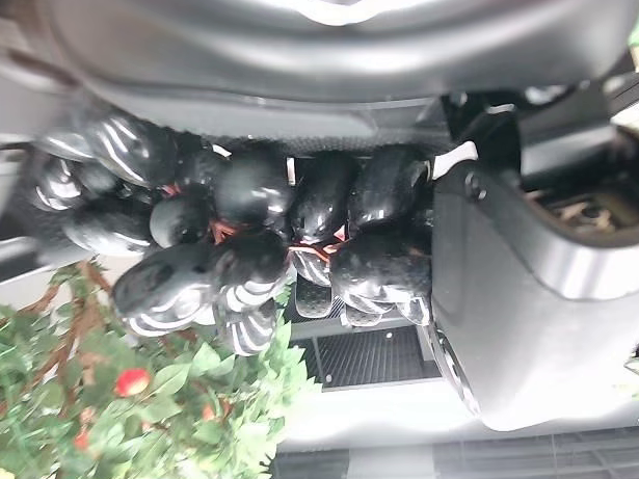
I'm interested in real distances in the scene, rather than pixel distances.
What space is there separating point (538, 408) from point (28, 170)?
152 mm

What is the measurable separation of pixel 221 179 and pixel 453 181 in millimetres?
61

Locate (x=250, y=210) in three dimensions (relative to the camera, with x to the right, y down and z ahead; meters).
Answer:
(-0.019, -0.008, 0.091)

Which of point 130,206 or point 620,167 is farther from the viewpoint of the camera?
point 130,206

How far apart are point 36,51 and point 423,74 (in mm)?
69

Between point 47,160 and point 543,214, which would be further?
point 47,160

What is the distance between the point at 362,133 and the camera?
0.068 meters

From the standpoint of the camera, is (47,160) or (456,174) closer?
(456,174)

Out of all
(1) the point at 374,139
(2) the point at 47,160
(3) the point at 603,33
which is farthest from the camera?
(2) the point at 47,160

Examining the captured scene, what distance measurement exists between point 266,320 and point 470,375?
6.0cm

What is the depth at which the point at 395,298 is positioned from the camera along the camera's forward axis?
3.33 inches

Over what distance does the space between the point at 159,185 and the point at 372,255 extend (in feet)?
0.216

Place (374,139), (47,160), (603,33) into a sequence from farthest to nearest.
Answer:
(47,160) > (374,139) > (603,33)

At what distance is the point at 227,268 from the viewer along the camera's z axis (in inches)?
3.41

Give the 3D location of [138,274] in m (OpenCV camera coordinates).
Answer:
(-0.049, 0.010, 0.088)

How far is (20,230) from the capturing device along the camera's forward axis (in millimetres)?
124

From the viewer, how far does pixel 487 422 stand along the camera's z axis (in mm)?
75

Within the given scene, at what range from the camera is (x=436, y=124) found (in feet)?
0.206

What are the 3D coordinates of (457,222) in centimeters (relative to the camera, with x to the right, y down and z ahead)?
(2.8, -0.3, 6.2)

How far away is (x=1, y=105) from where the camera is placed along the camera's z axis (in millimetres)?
72

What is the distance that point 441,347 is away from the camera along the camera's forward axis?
0.083 metres

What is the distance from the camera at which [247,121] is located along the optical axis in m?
0.063

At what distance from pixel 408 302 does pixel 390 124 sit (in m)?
0.049
